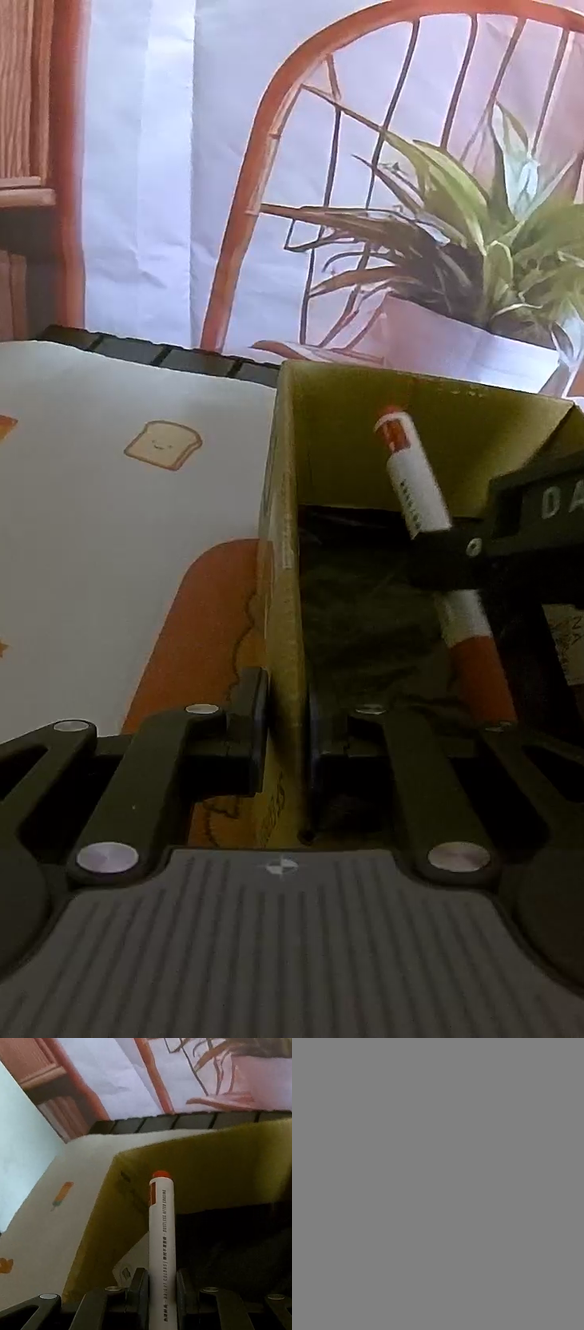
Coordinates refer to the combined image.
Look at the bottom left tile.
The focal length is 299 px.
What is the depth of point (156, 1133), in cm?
41.6
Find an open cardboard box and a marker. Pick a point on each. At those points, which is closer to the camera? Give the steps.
Open cardboard box: pixel (208, 1162), depth ≈ 22.2 cm
Marker: pixel (162, 1247), depth ≈ 13.6 cm
Depths: 13.6 < 22.2
Closer to the camera: marker
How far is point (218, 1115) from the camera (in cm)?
39.4
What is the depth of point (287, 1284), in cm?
19.8
